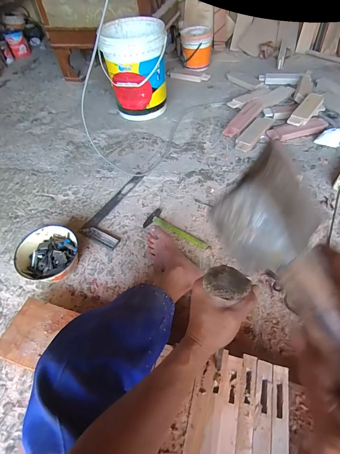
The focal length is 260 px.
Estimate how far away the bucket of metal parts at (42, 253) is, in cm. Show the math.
Edge pixels: (14, 253), (78, 253)
Real span ≈ 19.9 cm
Apparent span = 78 − 14 = 64 px
Distance = focal length × real span / apparent span = 260 × 19.9 / 64 = 80.8 cm
